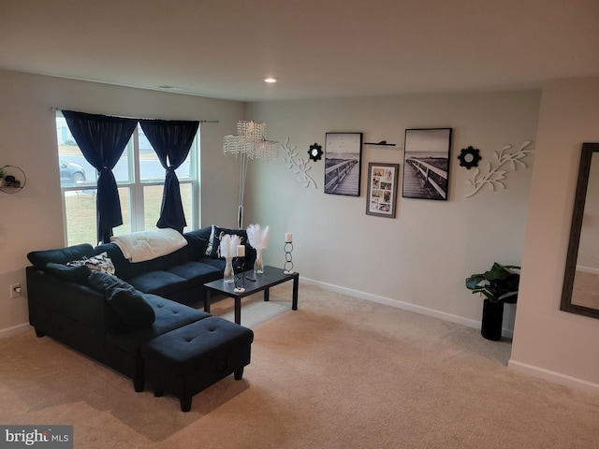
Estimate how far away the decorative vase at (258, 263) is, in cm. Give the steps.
Opposite edges: (257, 249), (259, 274)
True span ~ 28.1 cm
Apparent span = sqrt((259 - 257)**2 + (274 - 249)**2) = 25 px
Focal length ~ 430 px
Distance from the camera = focal length * true span / apparent span = 430 * 28.1 / 25 = 483.3 cm
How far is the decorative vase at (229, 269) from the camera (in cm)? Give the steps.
Opposite edges: (228, 257), (228, 283)
True span ~ 27.6 cm
Apparent span = 283 - 257 = 26 px
Distance from the camera = focal length * true span / apparent span = 430 * 27.6 / 26 = 456.5 cm
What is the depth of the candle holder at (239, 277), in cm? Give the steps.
Opposite edges: (241, 256), (239, 293)
True span ~ 40.6 cm
Apparent span = sqrt((241 - 239)**2 + (293 - 256)**2) = 37 px
Distance from the camera = focal length * true span / apparent span = 430 * 40.6 / 37 = 471.8 cm
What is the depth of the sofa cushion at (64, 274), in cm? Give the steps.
Opposite edges: (45, 264), (89, 276)
True span ~ 37.5 cm
Apparent span = sqrt((89 - 45)**2 + (276 - 264)**2) = 46 px
Distance from the camera = focal length * true span / apparent span = 430 * 37.5 / 46 = 350.5 cm
